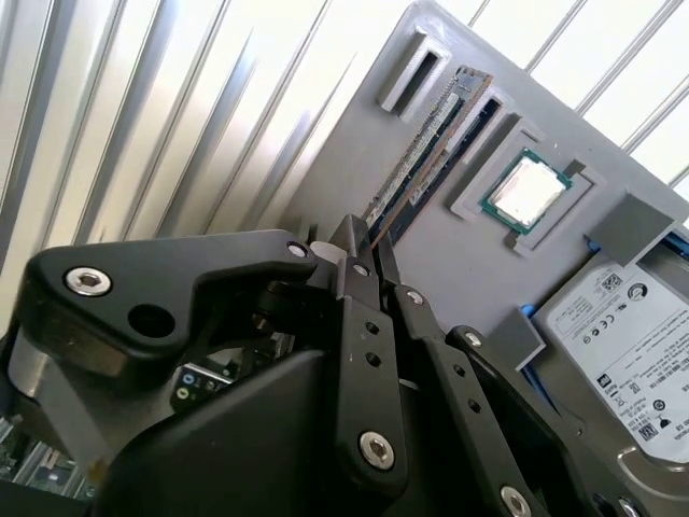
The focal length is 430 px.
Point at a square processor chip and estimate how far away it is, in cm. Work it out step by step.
Location: (528, 189)
Endpoints: (504, 221), (548, 164)
Size in pixels = √((548 - 504)² + (221 - 164)²) = 72 px
Physical size ≈ 3.7 cm
Depth = focal length × physical size / size in pixels = 430 × 3.7 / 72 = 22.1 cm
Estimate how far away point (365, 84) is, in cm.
21.1
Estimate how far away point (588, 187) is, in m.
0.23
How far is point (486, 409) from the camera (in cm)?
8.4
